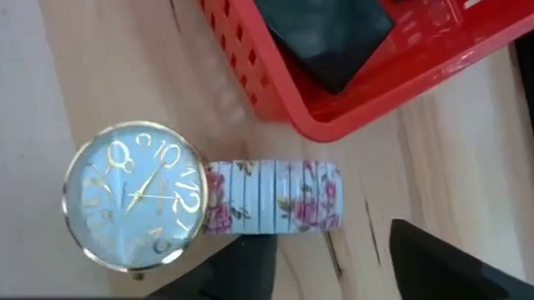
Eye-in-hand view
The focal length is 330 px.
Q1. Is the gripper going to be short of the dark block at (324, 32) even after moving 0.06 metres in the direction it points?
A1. No

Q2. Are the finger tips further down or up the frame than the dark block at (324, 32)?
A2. Down

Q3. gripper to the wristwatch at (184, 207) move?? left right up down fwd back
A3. 0.043 metres to the left, then 0.016 metres up, then 0.014 metres back

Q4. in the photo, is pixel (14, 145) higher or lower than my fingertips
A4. Higher

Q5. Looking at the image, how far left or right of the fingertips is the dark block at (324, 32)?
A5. 0.003 metres to the left

